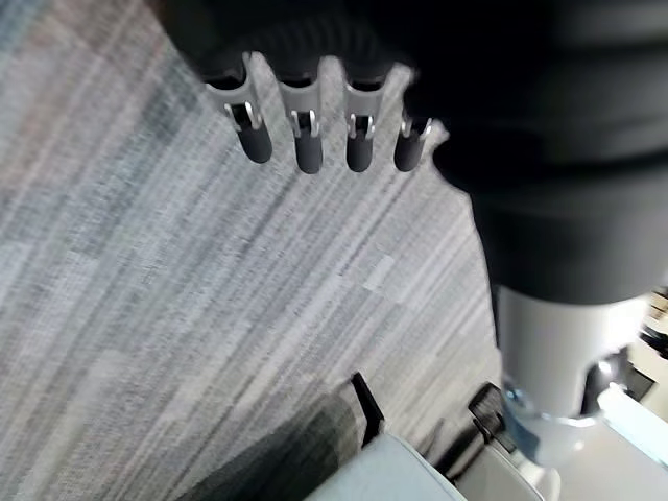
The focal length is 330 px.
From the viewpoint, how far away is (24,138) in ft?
0.730

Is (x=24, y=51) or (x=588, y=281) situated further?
(x=24, y=51)

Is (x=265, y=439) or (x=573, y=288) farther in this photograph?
(x=265, y=439)

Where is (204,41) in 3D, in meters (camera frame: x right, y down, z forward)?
(-0.029, -0.049, 0.070)

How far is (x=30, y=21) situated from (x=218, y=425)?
0.499 metres

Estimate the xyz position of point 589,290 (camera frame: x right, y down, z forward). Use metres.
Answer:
(0.050, 0.004, 0.066)

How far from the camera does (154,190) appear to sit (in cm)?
28.6

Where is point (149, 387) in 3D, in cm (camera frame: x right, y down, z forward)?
(-22.6, 14.0, 39.2)

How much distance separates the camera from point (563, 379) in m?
0.088

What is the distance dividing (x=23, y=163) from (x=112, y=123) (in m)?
0.064

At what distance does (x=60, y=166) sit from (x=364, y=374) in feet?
2.058

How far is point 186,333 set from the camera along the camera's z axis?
1.257 feet

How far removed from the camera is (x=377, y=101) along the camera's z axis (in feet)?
0.382

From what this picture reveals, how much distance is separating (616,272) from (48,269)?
356 millimetres

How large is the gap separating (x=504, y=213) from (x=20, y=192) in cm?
31.5

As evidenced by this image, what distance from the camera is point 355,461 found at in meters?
0.527

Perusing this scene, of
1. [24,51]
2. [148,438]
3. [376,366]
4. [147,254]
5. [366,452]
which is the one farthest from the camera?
[376,366]

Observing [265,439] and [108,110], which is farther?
[265,439]

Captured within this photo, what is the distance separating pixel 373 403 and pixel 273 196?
0.482 meters

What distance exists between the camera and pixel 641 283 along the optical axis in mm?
64

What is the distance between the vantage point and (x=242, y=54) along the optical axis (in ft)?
0.255

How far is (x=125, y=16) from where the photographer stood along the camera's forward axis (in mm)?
223

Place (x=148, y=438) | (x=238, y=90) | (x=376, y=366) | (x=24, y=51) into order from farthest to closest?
(x=376, y=366)
(x=148, y=438)
(x=24, y=51)
(x=238, y=90)
